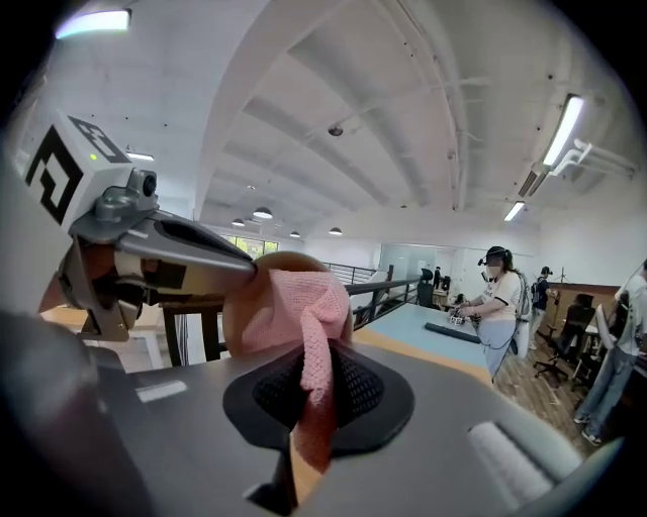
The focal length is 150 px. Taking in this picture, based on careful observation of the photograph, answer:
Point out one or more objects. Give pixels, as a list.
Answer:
- tan bowl [238, 318]

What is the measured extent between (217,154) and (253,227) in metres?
5.803

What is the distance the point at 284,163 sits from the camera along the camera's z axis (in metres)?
3.887

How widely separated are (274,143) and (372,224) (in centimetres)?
483.8

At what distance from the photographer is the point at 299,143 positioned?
3.024 metres

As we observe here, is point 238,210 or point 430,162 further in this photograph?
point 238,210

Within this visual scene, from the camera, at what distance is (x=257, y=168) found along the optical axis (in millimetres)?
3914

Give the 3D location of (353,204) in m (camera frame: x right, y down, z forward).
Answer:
(1.320, -2.579, 6.472)

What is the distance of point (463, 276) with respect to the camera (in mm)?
4309

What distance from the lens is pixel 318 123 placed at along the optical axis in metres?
2.421

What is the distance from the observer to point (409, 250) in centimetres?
627.4

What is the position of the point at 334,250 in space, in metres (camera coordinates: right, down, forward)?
(0.512, -0.557, 7.392)

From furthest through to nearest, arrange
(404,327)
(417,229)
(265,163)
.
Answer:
(417,229), (265,163), (404,327)

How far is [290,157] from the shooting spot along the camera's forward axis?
11.719 feet

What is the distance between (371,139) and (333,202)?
3.483 m

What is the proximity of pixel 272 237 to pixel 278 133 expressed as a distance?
4850 mm

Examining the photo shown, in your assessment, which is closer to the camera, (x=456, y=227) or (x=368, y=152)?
(x=368, y=152)

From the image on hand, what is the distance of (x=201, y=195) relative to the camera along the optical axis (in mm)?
2621
